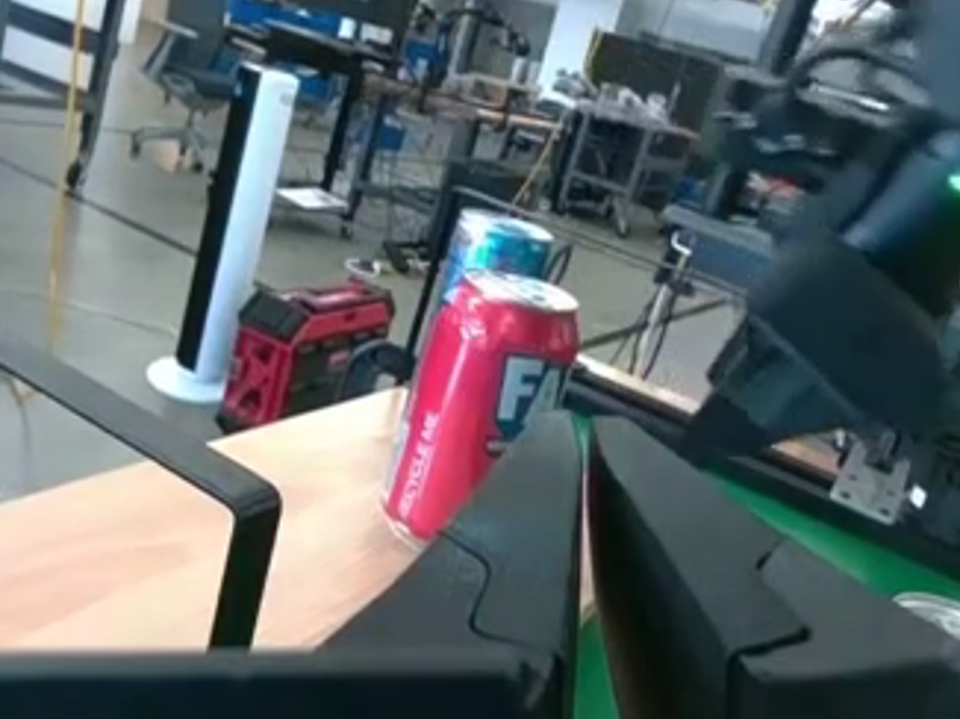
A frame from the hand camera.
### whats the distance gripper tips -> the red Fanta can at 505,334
31.0cm

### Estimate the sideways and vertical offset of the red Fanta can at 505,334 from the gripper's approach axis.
0.8cm to the left, 10.7cm down

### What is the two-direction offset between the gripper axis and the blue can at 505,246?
0.8cm to the left, 8.7cm down

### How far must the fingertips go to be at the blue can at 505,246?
36.9cm

